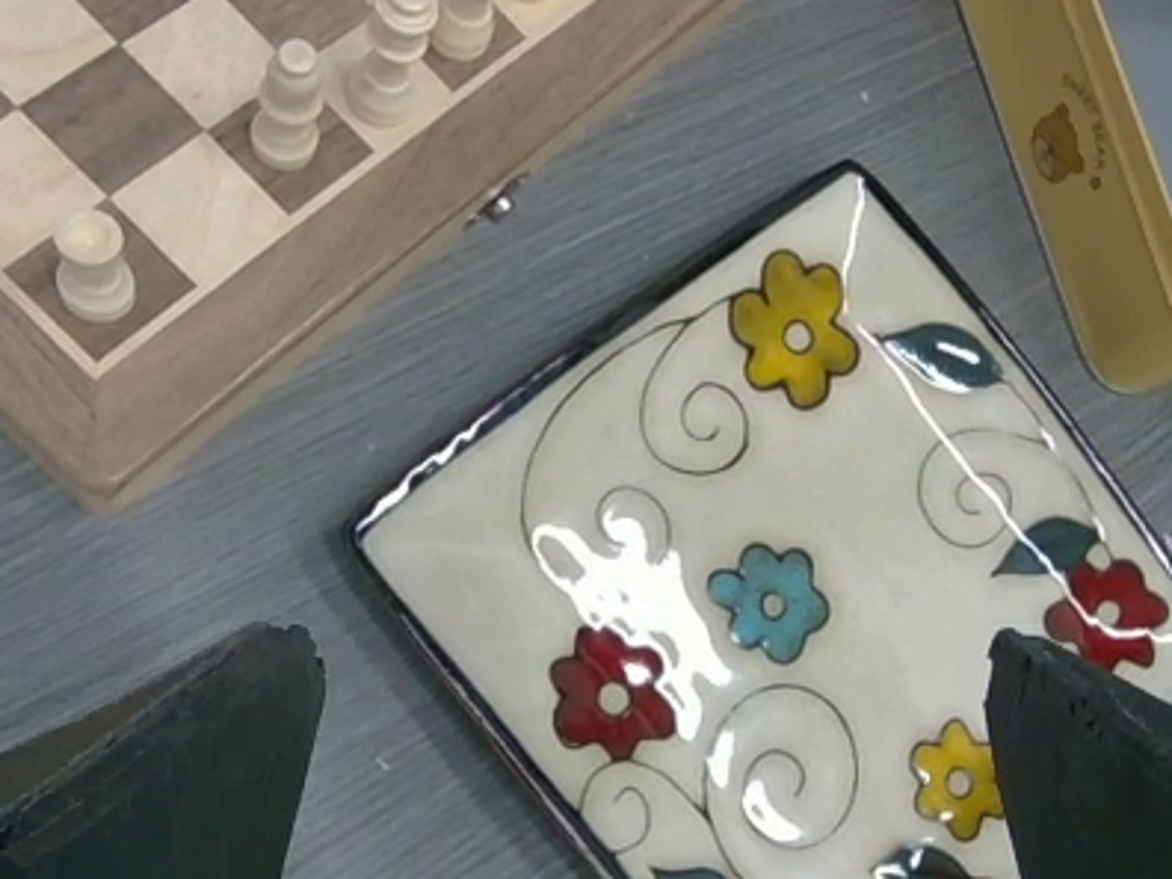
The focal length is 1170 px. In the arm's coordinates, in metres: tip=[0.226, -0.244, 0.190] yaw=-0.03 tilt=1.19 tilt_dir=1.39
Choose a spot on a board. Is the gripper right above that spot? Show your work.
Board: at (25, 36)
Spot straight below the gripper: (414, 761)
Error right in the image ≈ -0.112 m
Error up in the image ≈ 0.169 m
Image right, in the arm's axes = (cos(yaw), sin(yaw)) = (cos(-0.03), sin(-0.03)) = (1.000, -0.030)
Image up, in the arm's axes = (-sin(yaw), cos(yaw)) = (0.030, 1.000)
Move = error right * image right + error up * image up = -0.112 * (1.000, -0.030) + 0.169 * (0.030, 1.000) = (-0.107, 0.172) m
Target = tip + move = (0.226, -0.244) + (-0.107, 0.172) = (0.119, -0.072) m
Length of the move = sqrt((-0.107)^2 + 0.172^2) = 0.203 m
Lined up (within 0.02 m)? 0.203 >= 0.02, so no
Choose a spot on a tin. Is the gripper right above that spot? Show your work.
Tin: at (1028, 152)
Spot straight below the gripper: (414, 761)
Error right in the image ≈ 0.206 m
Error up in the image ≈ 0.223 m
Image right, in the arm's axes = (cos(yaw), sin(yaw)) = (cos(-0.03), sin(-0.03)) = (1.000, -0.030)
Image up, in the arm's axes = (-sin(yaw), cos(yaw)) = (0.030, 1.000)
Move = error right * image right + error up * image up = 0.206 * (1.000, -0.030) + 0.223 * (0.030, 1.000) = (0.213, 0.217) m
Target = tip + move = (0.226, -0.244) + (0.213, 0.217) = (0.439, -0.027) m
Length of the move = sqrt(0.213^2 + 0.217^2) = 0.304 m
Lined up (within 0.02 m)? 0.304 >= 0.02, so no
